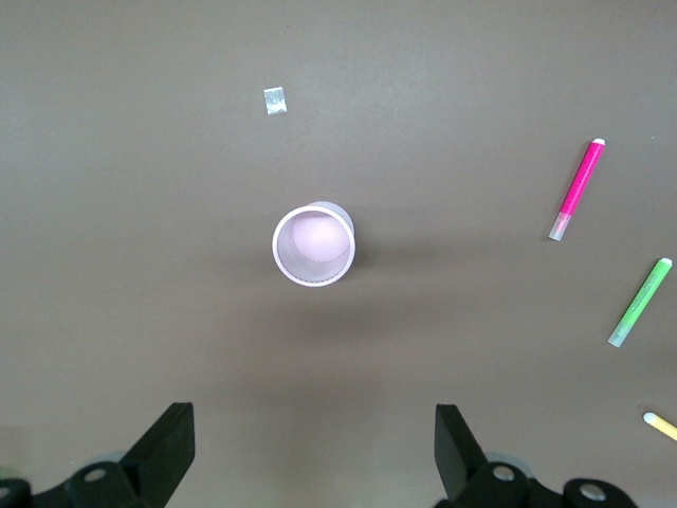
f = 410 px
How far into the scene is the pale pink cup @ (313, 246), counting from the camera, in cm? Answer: approx. 53.4 centimetres
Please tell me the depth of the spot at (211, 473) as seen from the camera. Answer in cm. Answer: approx. 65.3 centimetres
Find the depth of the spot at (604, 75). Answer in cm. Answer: approx. 47.9 centimetres
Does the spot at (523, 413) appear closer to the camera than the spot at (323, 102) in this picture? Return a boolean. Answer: false
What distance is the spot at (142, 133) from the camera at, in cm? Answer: approx. 51.6 centimetres
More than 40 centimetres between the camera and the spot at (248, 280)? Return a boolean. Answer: true
